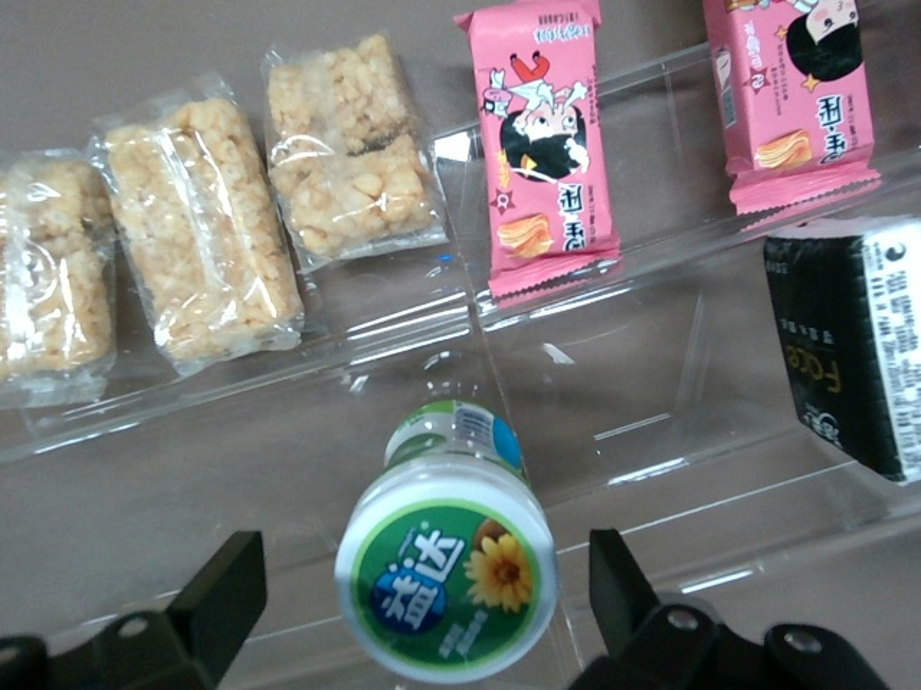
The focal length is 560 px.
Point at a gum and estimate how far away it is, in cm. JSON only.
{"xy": [446, 581], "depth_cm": 13.1}
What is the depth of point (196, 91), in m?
0.240
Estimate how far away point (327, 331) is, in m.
0.289
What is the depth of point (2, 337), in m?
0.237
